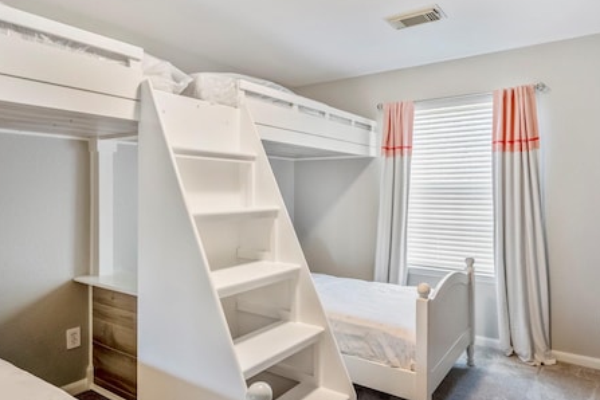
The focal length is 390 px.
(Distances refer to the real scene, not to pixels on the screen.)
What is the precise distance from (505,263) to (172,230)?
7.96 ft

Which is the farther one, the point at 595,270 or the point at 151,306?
the point at 595,270

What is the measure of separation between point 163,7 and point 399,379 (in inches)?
102

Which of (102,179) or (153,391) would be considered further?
(102,179)

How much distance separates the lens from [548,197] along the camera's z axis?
2.82 m

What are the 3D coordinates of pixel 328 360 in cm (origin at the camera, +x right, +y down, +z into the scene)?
(14, 77, 188)

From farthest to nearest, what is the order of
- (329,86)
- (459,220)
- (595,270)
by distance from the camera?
(329,86) > (459,220) > (595,270)

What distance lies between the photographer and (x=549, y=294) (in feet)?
9.23

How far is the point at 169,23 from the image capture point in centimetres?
273

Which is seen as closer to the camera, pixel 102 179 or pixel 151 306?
pixel 151 306

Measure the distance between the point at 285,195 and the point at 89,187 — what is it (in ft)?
6.39

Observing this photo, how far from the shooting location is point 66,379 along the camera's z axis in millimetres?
2658

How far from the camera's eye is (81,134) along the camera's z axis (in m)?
2.55

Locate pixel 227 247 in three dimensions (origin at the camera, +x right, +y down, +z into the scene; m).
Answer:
(-0.38, 0.26, 2.17)

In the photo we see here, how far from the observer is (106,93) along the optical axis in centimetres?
176

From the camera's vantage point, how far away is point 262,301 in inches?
82.7

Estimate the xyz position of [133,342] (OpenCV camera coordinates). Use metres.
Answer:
(-0.94, 0.82, 2.36)

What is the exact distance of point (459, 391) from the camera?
2.42 m

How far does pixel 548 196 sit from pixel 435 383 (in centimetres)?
168

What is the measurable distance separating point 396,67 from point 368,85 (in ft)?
1.05

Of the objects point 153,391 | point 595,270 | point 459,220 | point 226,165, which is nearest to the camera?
point 153,391

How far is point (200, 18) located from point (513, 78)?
2.34 meters

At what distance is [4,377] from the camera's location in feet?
6.24
